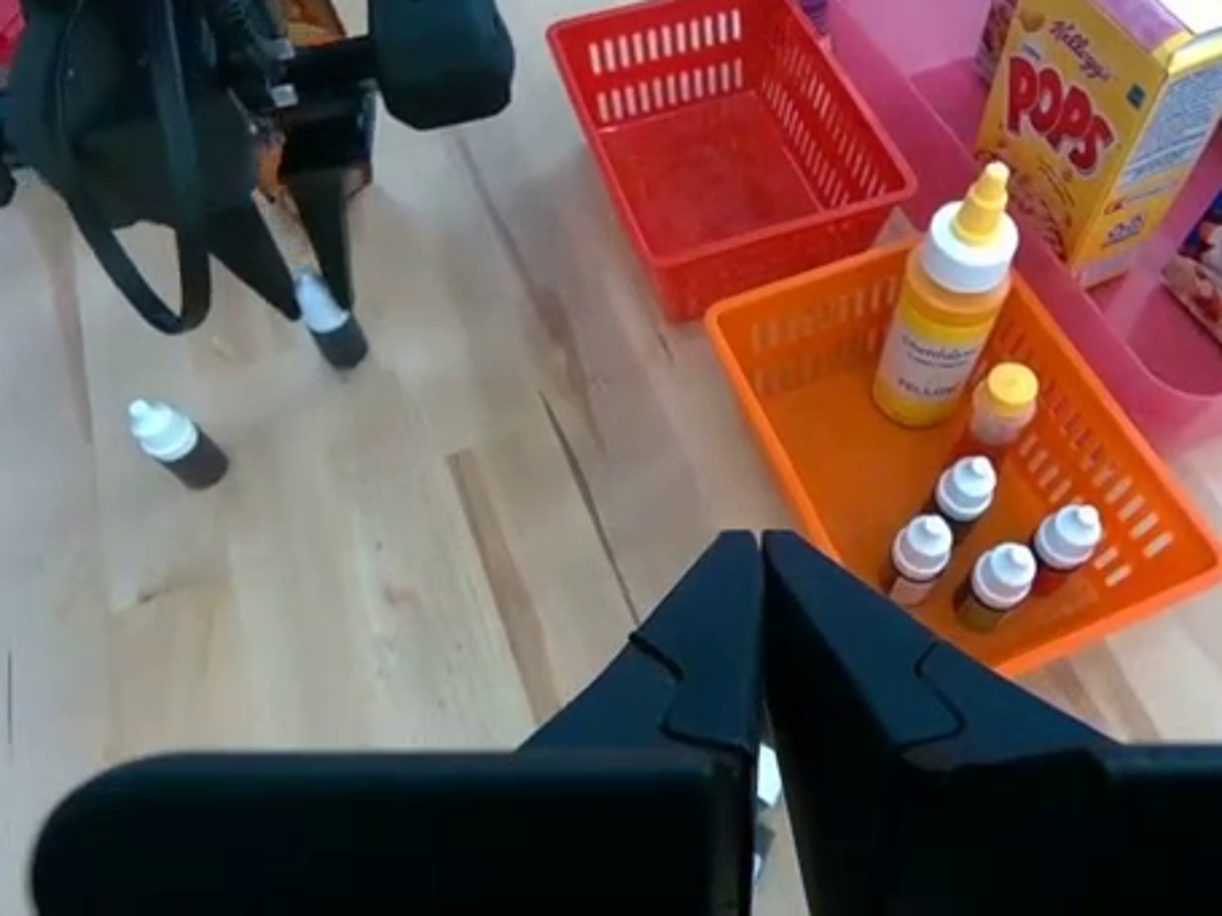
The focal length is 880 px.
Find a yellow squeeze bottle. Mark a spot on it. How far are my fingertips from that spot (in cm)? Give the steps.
Where the fingertips would meet: pixel (773, 578), depth ≈ 10.9 cm
Yellow squeeze bottle: pixel (938, 304), depth ≈ 28.2 cm
Ahead = object depth - fingertip depth = 28.2 - 10.9 = 17.3 cm
Right of the fingertips ≈ 7.0 cm
Down from the fingertips ≈ -5.9 cm
Distance = √(ahead² + right² + down²) = √(17.3² + 7.0² + (-5.9)²) = 19.6 cm
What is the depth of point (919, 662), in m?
0.07
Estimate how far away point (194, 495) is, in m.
0.34
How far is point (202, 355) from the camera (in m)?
0.37
